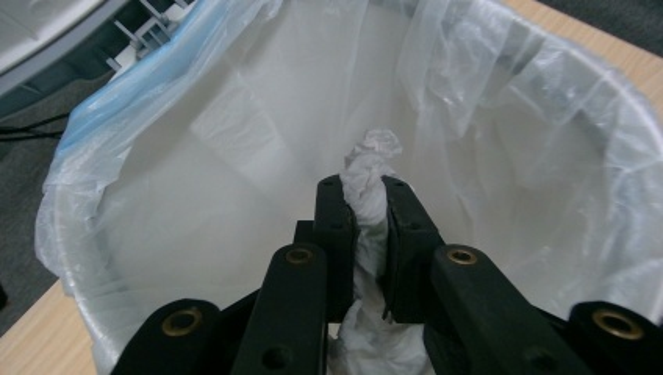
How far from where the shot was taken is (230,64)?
6.94 inches

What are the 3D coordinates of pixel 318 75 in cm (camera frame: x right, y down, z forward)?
(-0.8, -6.9, 21.0)

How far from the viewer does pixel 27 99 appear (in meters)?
0.139

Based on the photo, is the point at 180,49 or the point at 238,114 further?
the point at 238,114

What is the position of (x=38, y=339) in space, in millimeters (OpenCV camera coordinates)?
(-325, 168, 373)

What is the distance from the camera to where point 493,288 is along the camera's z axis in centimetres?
6.2

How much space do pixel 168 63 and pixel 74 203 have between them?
2.80 inches

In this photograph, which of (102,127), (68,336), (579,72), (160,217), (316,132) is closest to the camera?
(579,72)

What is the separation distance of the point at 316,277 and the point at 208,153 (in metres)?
0.159

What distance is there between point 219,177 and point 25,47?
0.365ft

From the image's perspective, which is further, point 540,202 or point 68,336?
point 68,336

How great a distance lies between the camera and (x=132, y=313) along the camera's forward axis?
5.00 inches

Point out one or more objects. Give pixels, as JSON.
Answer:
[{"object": "clear liner bag", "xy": [235, 141]}]

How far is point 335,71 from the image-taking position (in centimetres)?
20.5

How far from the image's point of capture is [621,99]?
0.116 meters

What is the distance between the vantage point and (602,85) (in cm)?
11.9

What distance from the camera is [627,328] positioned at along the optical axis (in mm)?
56

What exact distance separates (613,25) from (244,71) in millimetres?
1409
